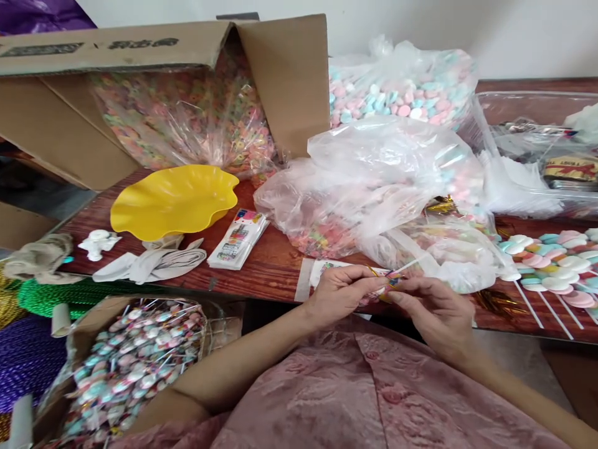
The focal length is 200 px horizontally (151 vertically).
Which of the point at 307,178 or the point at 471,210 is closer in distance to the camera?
the point at 307,178

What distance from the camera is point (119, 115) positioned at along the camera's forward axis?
1.610ft

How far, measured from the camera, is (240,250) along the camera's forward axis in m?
0.38

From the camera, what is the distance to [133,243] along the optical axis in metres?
0.48

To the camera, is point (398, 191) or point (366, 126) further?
point (398, 191)

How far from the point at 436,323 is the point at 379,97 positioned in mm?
562

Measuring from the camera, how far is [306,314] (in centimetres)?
23.8

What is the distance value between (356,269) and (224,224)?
13.44 inches

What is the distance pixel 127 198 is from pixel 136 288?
1.871 feet

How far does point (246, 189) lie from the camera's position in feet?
1.75

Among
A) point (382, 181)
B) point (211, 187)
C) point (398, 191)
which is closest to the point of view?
point (398, 191)

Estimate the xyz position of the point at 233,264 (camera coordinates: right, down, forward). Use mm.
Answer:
(-118, 96, 361)

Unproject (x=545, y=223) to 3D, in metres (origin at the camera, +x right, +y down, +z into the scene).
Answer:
(0.520, -0.003, 0.379)

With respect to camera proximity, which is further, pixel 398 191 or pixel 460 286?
pixel 398 191

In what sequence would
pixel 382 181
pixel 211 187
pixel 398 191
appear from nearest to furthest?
pixel 398 191 < pixel 382 181 < pixel 211 187

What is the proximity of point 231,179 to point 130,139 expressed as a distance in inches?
11.98

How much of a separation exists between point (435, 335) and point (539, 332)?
24.5cm

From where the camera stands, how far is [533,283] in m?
0.30

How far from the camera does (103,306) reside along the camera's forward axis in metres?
0.61

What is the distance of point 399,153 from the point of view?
315 millimetres

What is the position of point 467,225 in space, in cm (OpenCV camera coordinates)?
(30.7, 0.2, 33.7)

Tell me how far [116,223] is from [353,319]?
510 millimetres

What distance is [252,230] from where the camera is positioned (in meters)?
0.40
